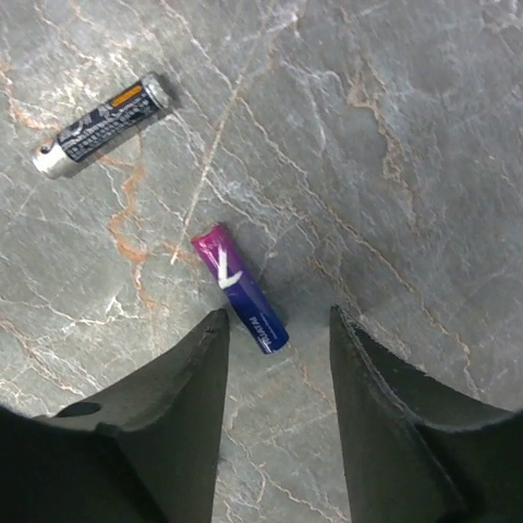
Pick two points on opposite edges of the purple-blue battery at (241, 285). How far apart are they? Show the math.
Actual size ≈ 4.3 cm
Endpoints: (207, 231), (280, 348)
Size in the image = sqrt((280 - 207)^2 + (348 - 231)^2) = 138 px
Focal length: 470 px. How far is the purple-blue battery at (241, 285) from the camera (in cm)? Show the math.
Distance = focal length * actual size / size in the image = 470 * 4.3 / 138 = 14.6 cm
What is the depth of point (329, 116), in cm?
13.7
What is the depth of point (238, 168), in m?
0.140
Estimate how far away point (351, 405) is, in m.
0.100
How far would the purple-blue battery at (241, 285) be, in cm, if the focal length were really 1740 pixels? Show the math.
Distance = focal length * actual size / size in the image = 1740 * 4.3 / 138 = 54.2 cm
